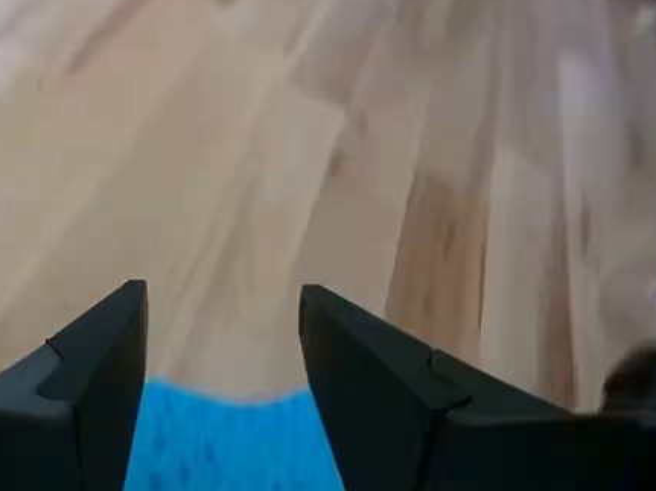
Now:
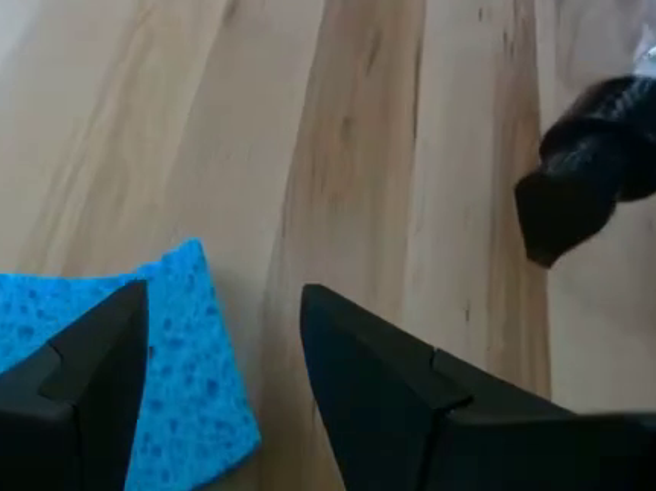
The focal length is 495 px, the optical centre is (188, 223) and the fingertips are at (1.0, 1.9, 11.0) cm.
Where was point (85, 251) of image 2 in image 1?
[198, 356]
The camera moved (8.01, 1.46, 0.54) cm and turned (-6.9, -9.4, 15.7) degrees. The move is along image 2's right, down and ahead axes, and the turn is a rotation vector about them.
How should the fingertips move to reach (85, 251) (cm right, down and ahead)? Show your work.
Match in image 1: (198, 356)
Lens distortion: small
Without the rotation = (198, 356) rotated by (6.9, 9.4, -15.7) degrees = (306, 278)
Parallax in x = 306 - 85 = 221 px
Pixels from centre = 306 - 188 = 118 px
Depth = (focal length × move right - pixels from centre × move ahead) / parallax = (495 × 8.01 - 118 × 0.54) / 221 = (3964.95 - 63.72) / 221 = 3901.23 / 221 = 17.7 cm
Right of the camera = (x - centre x) × depth / focal length = (85 - 188) × 17.7 / 495 = -3.7 cm
Down from the camera = (y - centre y) × depth / focal length = (251 - 223) × 17.7 / 495 = 1.0 cm
From the fingertips = (right, down, depth) - fingertips = (-3.7, 1.0, 17.7) - (1.0, 1.9, 11.0) = (-4.7, -0.9, 6.7) cm
Between the fingers? no
